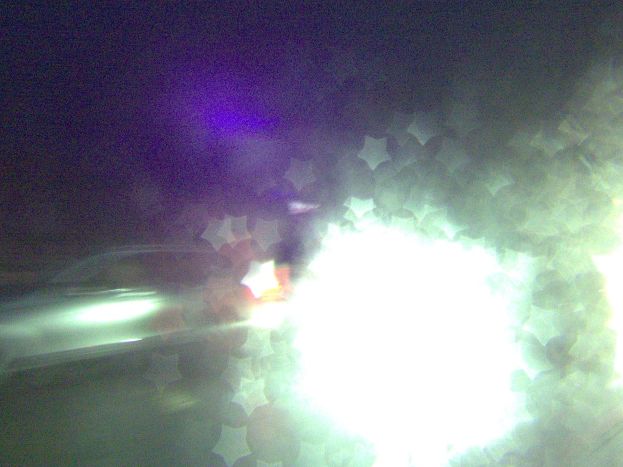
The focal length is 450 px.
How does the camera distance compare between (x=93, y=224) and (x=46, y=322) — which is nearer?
(x=46, y=322)

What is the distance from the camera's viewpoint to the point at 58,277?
5061mm

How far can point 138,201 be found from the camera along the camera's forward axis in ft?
102

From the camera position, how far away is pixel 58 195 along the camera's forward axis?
1799 inches

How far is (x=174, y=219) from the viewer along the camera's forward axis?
3207cm

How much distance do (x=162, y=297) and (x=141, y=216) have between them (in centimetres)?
2728

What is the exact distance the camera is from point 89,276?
5.22m

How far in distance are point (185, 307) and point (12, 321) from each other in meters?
1.81

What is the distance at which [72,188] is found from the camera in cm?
4586

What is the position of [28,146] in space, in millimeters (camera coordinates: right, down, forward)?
(-26711, -7887, 43371)

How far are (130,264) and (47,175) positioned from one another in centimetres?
4509

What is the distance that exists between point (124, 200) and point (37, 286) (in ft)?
95.3

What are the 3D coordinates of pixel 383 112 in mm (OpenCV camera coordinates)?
(196, -315, 1223)

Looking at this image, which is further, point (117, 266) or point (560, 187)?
point (560, 187)

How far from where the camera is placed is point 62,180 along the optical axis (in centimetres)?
4339

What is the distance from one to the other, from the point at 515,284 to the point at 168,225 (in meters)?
30.1

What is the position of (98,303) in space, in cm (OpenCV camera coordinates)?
(-238, 76, 509)

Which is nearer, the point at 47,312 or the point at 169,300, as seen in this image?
the point at 47,312

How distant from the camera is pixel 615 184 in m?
72.9

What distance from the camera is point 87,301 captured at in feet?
16.6

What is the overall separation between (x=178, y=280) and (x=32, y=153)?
149 ft

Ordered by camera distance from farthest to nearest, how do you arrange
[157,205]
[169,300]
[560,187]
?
1. [560,187]
2. [157,205]
3. [169,300]

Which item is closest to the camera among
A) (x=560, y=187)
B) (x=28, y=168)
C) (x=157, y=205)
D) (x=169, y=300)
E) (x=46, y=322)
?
(x=46, y=322)
